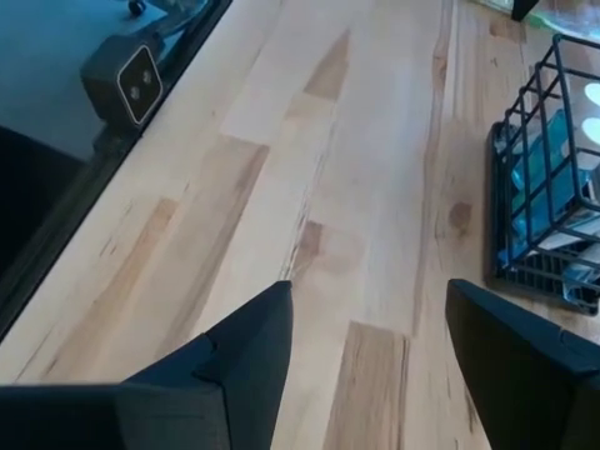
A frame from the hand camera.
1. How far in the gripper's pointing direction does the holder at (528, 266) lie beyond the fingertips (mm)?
147 millimeters
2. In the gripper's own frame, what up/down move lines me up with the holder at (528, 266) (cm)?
6.5 centimeters down
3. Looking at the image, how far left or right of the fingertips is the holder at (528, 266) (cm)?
11.6 centimeters right
